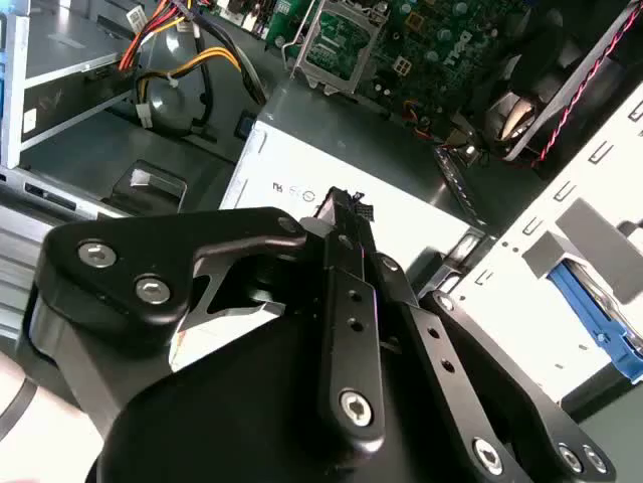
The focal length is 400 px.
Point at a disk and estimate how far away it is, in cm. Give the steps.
Location: (595, 315)
Edge pixels: (587, 330), (615, 309)
Size in the image = √((615 − 587)² + (330 − 309)²) = 35 px
True size ≈ 2.8 cm
Depth = focal length × true size ÷ size in the image = 400 × 2.8 ÷ 35 = 32.0 cm
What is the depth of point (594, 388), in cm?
170.7
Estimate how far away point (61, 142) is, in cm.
27.7
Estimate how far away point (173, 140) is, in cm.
34.9
